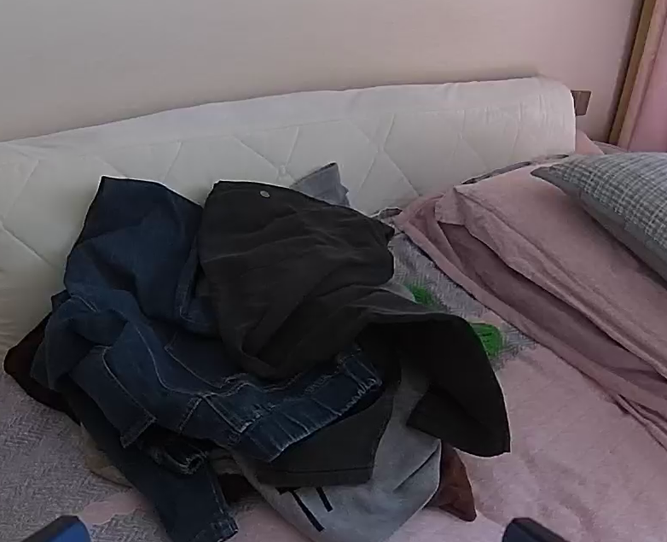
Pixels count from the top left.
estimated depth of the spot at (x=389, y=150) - 46.2 in
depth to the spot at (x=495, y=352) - 37.1 in
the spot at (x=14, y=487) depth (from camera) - 26.4 in
